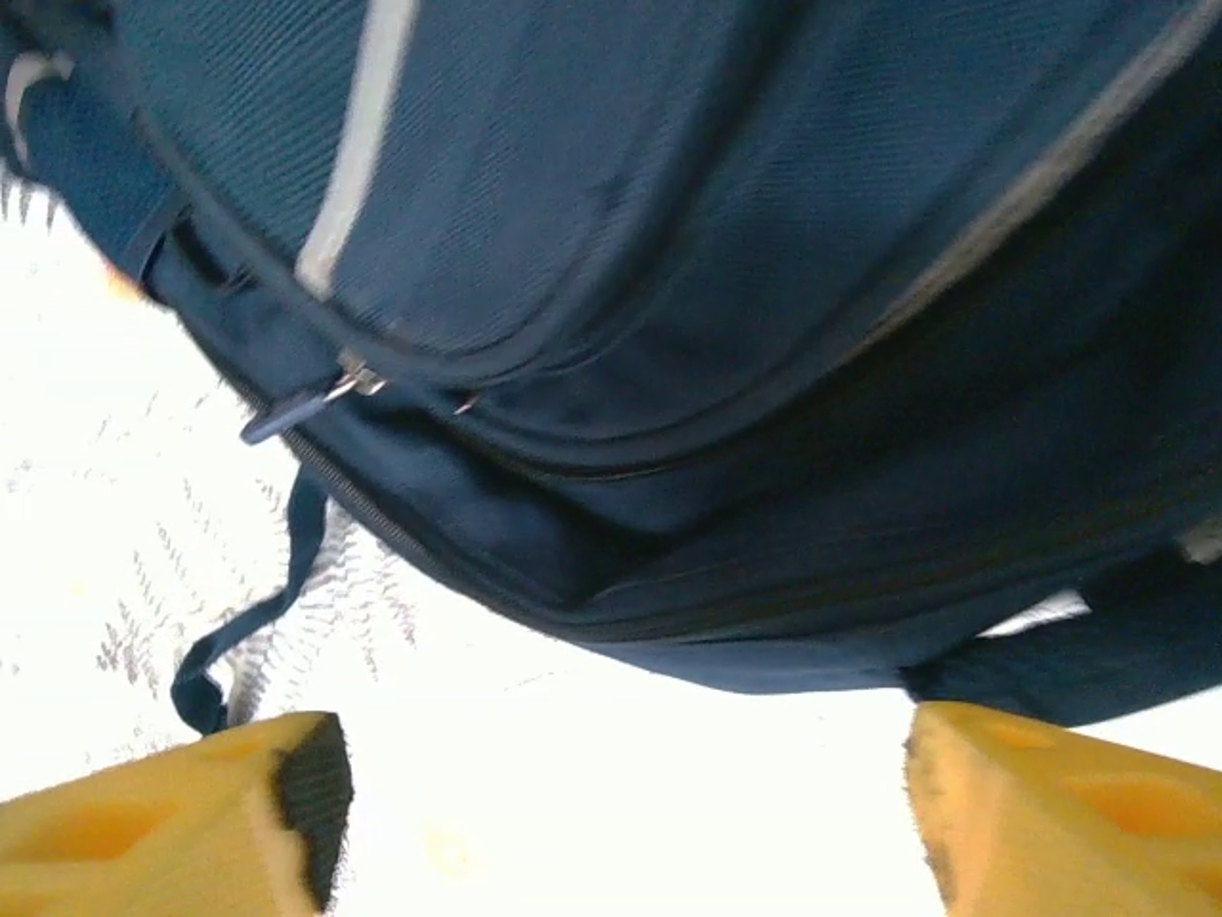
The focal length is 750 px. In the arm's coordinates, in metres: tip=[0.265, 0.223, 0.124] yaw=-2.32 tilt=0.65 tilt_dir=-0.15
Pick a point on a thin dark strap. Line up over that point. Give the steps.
Thin dark strap: at (197, 696)
Spot straight below the gripper: (731, 666)
Gap right in the image ≈ -0.195 m
Gap up in the image ≈ -0.030 m
Image right, in the arm's axes = (cos(yaw), sin(yaw)) = (cos(-2.32), sin(-2.32)) = (-0.681, -0.732)
Image up, in the arm's axes = (-sin(yaw), cos(yaw)) = (0.732, -0.681)
Move = gap right × image right + gap up × image up = -0.195 × (-0.681, -0.732) + (-0.030) × (0.732, -0.681) = (0.111, 0.163) m
Target = tip + move = (0.265, 0.223) + (0.111, 0.163) = (0.376, 0.386) m
Length of the move = √(0.111² + 0.163²) = 0.197 m
Lined up to begin with (within 0.02 m)? 0.197 ≥ 0.02, so no
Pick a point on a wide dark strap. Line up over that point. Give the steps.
Wide dark strap: at (1142, 650)
Spot straight below the gripper: (731, 666)
Gap right in the image ≈ 0.067 m
Gap up in the image ≈ 0.005 m
Image right, in the arm's axes = (cos(yaw), sin(yaw)) = (cos(-2.32), sin(-2.32)) = (-0.681, -0.732)
Image up, in the arm's axes = (-sin(yaw), cos(yaw)) = (0.732, -0.681)
Move = gap right × image right + gap up × image up = 0.067 × (-0.681, -0.732) + 0.005 × (0.732, -0.681) = (-0.042, -0.052) m
Target = tip + move = (0.265, 0.223) + (-0.042, -0.052) = (0.223, 0.171) m
Length of the move = √((-0.042)² + (-0.052)²) = 0.067 m
Lined up to begin with (within 0.02 m)? 0.067 ≥ 0.02, so no
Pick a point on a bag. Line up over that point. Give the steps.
Bag: at (760, 344)
Spot straight below the gripper: (731, 666)
Gap right in the image ≈ 0.013 m
Gap up in the image ≈ 0.055 m
Image right, in the arm's axes = (cos(yaw), sin(yaw)) = (cos(-2.32), sin(-2.32)) = (-0.681, -0.732)
Image up, in the arm's axes = (-sin(yaw), cos(yaw)) = (0.732, -0.681)
Move = gap right × image right + gap up × image up = 0.013 × (-0.681, -0.732) + 0.055 × (0.732, -0.681) = (0.031, -0.047) m
Target = tip + move = (0.265, 0.223) + (0.031, -0.047) = (0.296, 0.176) m
Length of the move = √(0.031² + (-0.047)²) = 0.056 m
Lined up to begin with (within 0.02 m)? 0.056 ≥ 0.02, so no
